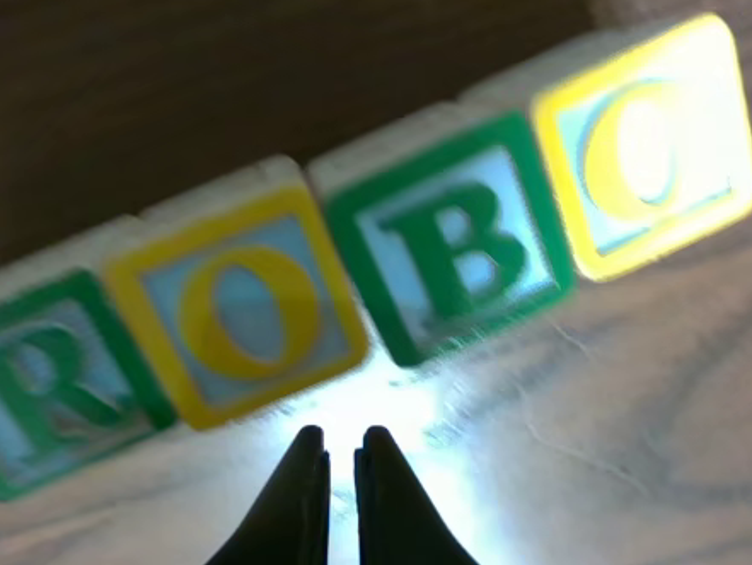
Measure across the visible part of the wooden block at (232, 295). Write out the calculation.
True size ~ 2.9 cm
Opposite edges: (137, 336), (335, 252)
Size in pixels = sqrt((335 - 137)**2 + (336 - 252)**2) = 215 px
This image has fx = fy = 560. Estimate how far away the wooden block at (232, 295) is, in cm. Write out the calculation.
Distance from the camera = focal length * true size / size in pixels = 560 * 2.9 / 215 = 7.6 cm
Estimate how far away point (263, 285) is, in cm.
7.6
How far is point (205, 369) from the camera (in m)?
0.078
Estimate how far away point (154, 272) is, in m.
0.073
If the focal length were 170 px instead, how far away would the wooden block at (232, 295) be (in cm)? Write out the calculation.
Distance from the camera = focal length * true size / size in pixels = 170 * 2.9 / 215 = 2.3 cm
